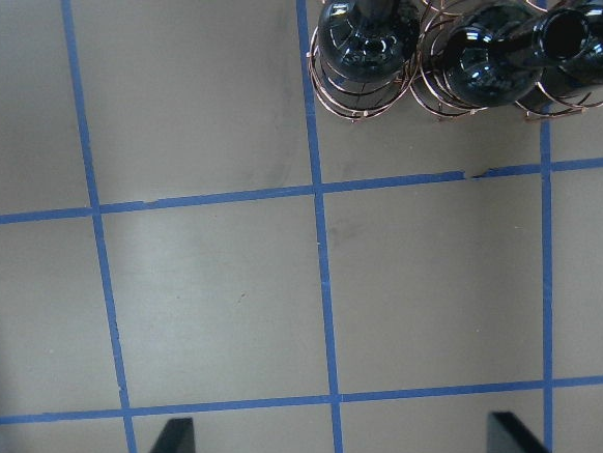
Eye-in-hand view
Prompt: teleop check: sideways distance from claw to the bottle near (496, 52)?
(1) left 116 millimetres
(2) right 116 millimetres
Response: (2)

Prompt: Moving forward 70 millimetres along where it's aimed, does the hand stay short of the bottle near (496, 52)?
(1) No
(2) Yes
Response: (2)

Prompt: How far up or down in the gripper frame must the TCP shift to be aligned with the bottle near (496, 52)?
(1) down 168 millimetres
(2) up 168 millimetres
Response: (2)

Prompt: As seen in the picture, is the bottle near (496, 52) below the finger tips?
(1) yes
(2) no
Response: (2)

